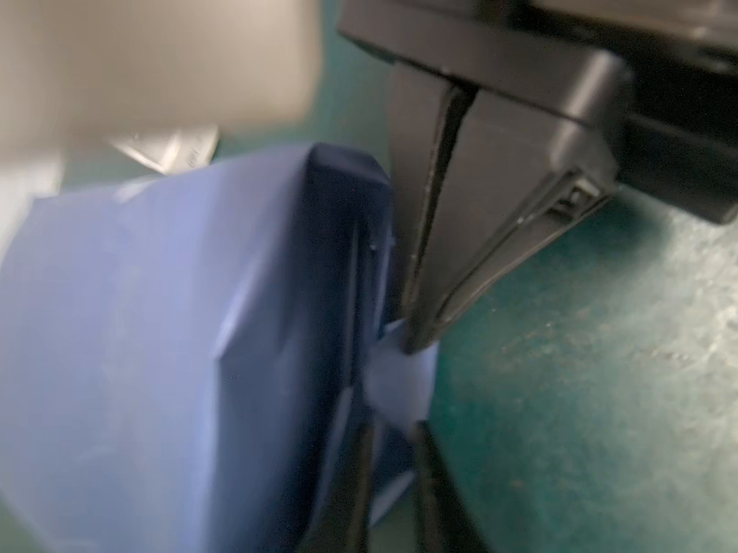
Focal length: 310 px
The distance from the camera to the spot at (437, 214) is 7 centimeters.
The distance between the lens and the spot at (725, 201) is 7 centimeters.
The depth of the spot at (446, 273) is 8 centimeters.
Of the spot at (699, 431) and the spot at (463, 512), the camera is closer to the spot at (463, 512).
The depth of the spot at (552, 291) is 12 centimeters.
The z-distance from the camera to the spot at (497, 101) is 6 centimeters.
